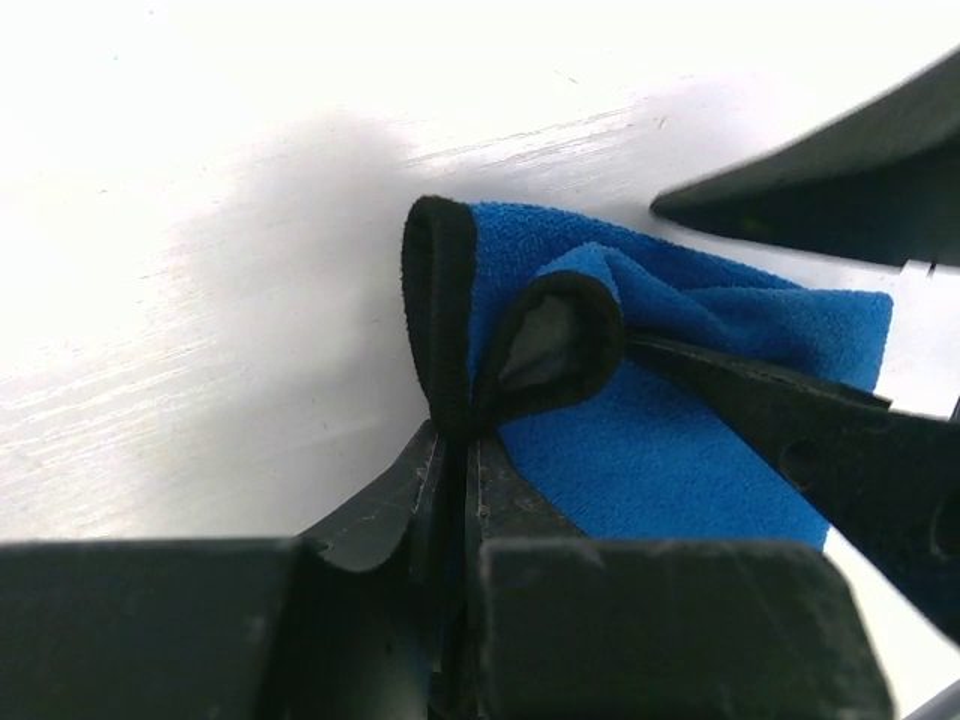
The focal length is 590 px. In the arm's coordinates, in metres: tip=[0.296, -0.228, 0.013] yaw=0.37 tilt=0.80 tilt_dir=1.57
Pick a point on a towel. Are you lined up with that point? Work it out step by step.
Towel: at (525, 296)
Spot straight below the gripper: (458, 429)
Gap right in the picture ≈ 0.012 m
Gap up in the picture ≈ 0.035 m
Picture right, in the arm's axes = (cos(yaw), sin(yaw)) = (cos(0.37), sin(0.37)) = (0.932, 0.362)
Picture up, in the arm's axes = (-sin(yaw), cos(yaw)) = (-0.362, 0.932)
Move = gap right × picture right + gap up × picture up = 0.012 × (0.932, 0.362) + 0.035 × (-0.362, 0.932) = (-0.001, 0.037) m
New position = tip + move = (0.296, -0.228) + (-0.001, 0.037) = (0.295, -0.191) m
Distance to move = √((-0.001)² + 0.037²) = 0.037 m
Lined up (within 0.02 m)? 0.037 ≥ 0.02, so no
